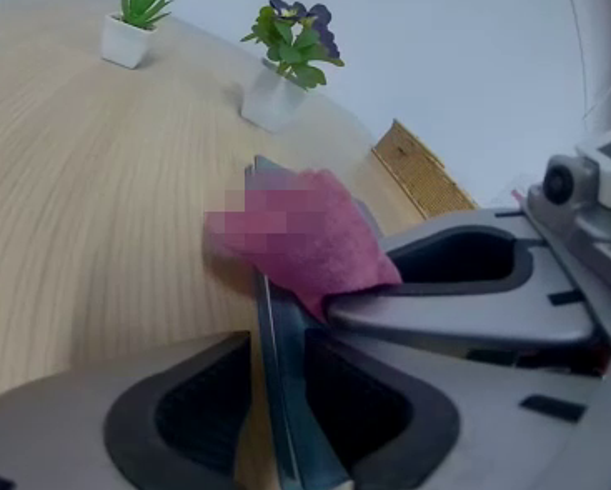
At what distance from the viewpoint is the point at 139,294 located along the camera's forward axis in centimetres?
9.9

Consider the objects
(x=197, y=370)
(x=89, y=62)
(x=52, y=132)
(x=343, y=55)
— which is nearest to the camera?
(x=197, y=370)

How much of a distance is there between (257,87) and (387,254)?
0.765 feet

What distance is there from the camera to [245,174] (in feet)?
0.664

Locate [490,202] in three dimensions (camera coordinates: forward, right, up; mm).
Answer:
(1901, 1576, 307)

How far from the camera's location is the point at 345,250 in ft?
0.321

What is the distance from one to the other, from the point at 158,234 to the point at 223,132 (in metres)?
0.150

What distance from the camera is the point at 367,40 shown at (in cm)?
71.2

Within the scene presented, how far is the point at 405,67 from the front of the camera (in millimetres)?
828

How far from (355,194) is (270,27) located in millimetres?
228

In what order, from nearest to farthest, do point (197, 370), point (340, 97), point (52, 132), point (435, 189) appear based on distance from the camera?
point (197, 370), point (52, 132), point (435, 189), point (340, 97)

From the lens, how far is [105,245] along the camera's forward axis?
0.098m

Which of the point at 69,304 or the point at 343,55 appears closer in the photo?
the point at 69,304

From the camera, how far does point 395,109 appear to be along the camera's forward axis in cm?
97.1

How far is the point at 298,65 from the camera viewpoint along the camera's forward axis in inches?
8.75

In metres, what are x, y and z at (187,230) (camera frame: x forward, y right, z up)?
(0.135, -0.068, 0.007)

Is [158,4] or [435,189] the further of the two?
[435,189]

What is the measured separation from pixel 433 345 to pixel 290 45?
0.268 meters

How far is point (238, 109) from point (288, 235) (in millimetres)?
266

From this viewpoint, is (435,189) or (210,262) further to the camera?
(435,189)

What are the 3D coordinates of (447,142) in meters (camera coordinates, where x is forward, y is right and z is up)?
(1.213, 0.781, 0.526)

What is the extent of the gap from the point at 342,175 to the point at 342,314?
271 mm

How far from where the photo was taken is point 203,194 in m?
0.160
